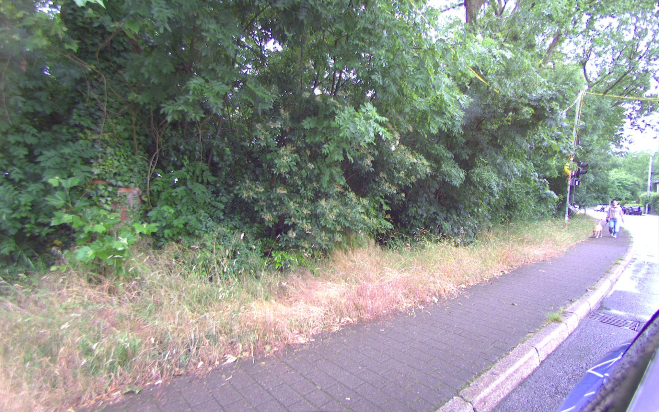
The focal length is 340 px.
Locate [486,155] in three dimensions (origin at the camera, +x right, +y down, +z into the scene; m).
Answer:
(3.43, -0.95, 7.27)

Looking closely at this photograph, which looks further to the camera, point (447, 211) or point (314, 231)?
point (447, 211)

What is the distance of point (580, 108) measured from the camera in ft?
47.1

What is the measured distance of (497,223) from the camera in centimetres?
1075

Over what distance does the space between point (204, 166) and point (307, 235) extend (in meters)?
1.89

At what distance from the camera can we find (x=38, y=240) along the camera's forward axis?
3.71 m

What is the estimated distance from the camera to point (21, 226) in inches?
129

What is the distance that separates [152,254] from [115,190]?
82 cm

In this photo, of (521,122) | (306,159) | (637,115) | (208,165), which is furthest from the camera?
(637,115)

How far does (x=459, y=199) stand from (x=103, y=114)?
8.08 meters

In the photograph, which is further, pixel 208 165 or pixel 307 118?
pixel 208 165

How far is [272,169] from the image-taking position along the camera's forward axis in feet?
13.5

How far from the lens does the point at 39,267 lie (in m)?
3.58

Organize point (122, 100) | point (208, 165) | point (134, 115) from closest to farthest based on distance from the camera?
point (122, 100) < point (134, 115) < point (208, 165)

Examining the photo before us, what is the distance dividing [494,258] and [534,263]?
5.44ft

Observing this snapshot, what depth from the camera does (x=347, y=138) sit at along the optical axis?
370cm

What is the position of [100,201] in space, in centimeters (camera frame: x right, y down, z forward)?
(-253, 0, 383)

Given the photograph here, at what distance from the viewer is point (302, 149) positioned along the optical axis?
490cm

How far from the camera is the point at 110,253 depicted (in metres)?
3.27

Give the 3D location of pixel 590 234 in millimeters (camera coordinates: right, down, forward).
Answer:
(11156, 1311, 14321)

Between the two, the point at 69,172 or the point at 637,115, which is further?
the point at 637,115

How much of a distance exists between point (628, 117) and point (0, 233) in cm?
3510

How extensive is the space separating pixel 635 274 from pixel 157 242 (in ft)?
30.6
